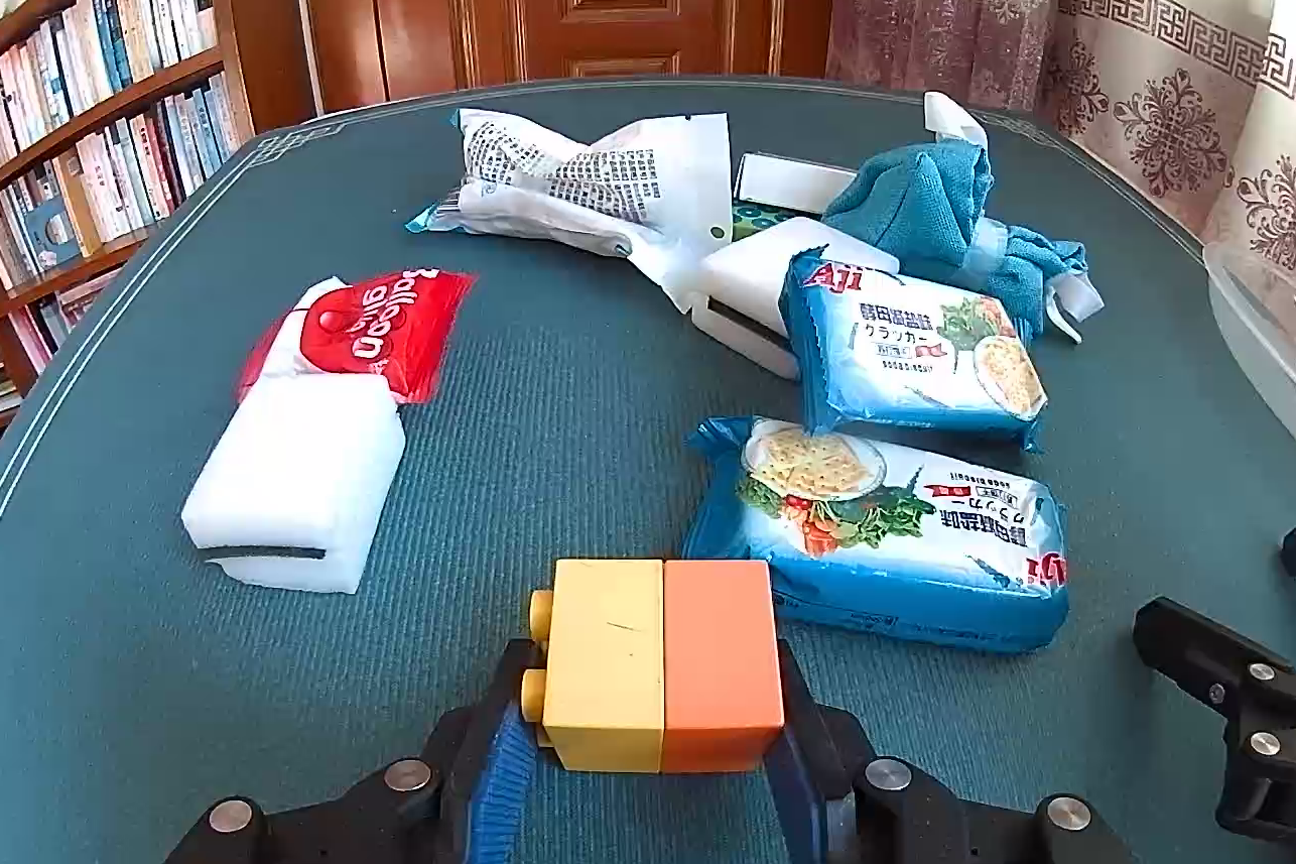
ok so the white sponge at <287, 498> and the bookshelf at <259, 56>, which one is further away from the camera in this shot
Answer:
the bookshelf
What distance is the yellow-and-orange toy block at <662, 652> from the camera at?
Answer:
10.1 cm
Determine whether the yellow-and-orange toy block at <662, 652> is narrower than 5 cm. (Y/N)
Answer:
Y
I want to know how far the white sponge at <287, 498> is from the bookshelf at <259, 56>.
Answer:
90.3 cm
